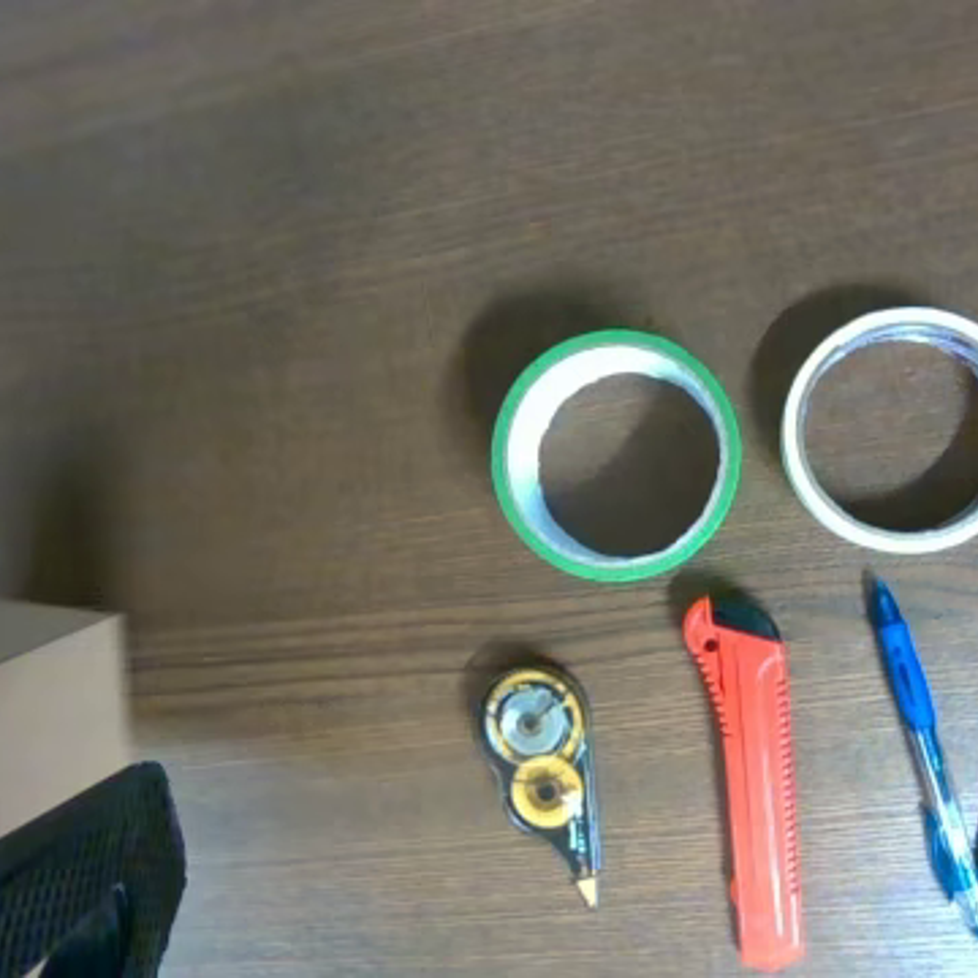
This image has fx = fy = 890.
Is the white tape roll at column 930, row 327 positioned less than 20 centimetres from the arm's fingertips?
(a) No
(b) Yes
a
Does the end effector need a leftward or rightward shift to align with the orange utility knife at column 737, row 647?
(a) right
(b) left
a
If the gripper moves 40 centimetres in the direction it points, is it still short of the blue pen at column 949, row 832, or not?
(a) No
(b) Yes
a
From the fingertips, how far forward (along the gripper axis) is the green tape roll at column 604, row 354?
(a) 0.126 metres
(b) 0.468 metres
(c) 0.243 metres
c
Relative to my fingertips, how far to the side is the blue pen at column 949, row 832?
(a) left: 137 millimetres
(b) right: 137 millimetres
b
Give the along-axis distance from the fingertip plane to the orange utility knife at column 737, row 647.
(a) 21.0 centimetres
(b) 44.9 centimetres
a
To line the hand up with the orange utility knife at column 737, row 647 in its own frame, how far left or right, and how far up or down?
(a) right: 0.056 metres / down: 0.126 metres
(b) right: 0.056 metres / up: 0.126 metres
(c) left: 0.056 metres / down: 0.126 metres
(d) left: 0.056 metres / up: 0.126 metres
a
